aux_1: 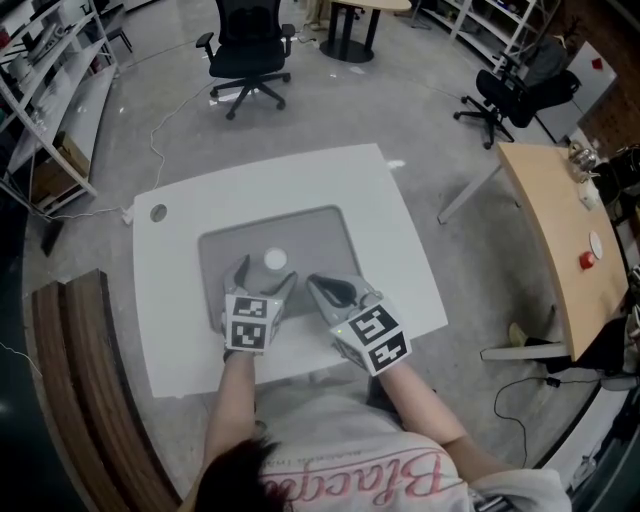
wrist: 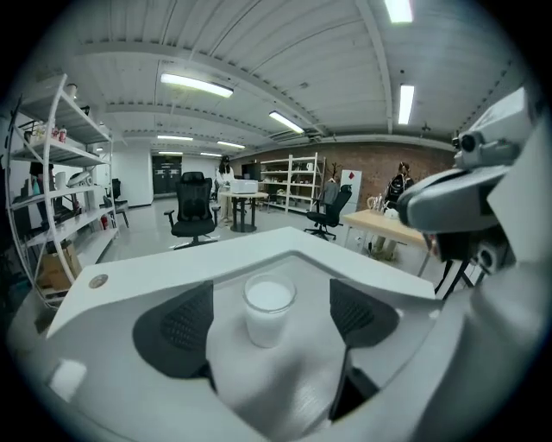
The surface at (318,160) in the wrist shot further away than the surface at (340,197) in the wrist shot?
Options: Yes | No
Yes
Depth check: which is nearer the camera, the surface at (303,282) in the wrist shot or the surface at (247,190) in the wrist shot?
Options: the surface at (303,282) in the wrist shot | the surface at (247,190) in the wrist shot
the surface at (303,282) in the wrist shot
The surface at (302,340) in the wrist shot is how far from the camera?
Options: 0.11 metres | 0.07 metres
0.11 metres
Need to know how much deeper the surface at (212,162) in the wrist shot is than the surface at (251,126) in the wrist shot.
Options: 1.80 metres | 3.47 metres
1.80 metres
